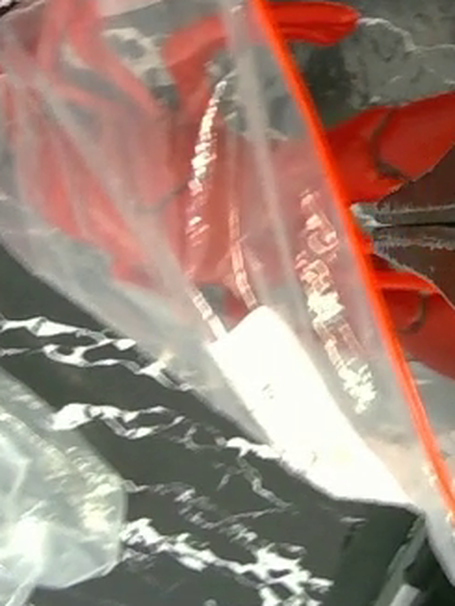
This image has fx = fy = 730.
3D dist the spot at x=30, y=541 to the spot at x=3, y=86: 27.7 cm
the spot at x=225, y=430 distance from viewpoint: 40.6 cm
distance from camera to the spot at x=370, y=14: 26.1 cm
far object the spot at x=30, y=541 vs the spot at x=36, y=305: the spot at x=30, y=541
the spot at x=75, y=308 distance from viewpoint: 38.5 cm
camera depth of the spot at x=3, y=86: 31.1 cm
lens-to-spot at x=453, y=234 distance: 9.8 cm
